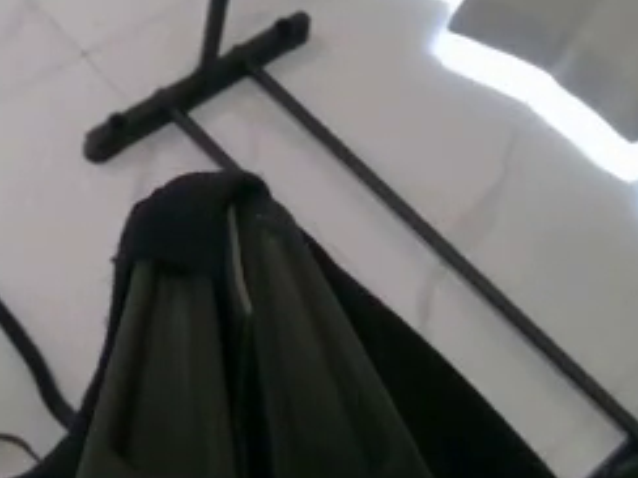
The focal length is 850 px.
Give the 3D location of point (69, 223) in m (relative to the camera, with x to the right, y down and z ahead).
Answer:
(-0.317, -0.020, 1.044)

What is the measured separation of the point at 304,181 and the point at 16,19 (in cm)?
48.5

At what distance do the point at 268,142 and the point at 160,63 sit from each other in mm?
197

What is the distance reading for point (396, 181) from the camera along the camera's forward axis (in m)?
1.21

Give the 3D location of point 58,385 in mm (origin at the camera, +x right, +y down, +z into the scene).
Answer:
(-297, 169, 937)

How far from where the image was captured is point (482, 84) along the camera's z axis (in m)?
1.32

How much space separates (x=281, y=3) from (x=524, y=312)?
0.58 meters

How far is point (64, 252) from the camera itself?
1021mm

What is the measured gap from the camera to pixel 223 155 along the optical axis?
3.729 feet

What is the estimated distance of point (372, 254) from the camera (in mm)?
1133

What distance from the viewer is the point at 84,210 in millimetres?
1059

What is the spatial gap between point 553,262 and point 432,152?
21.6 cm

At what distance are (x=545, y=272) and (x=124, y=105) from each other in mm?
603

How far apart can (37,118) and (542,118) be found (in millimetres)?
723

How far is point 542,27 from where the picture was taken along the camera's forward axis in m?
1.30

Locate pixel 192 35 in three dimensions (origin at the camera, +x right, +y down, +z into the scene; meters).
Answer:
(-0.188, -0.302, 1.240)

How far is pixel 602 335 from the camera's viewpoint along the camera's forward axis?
115.6 cm

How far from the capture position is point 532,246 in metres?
1.20
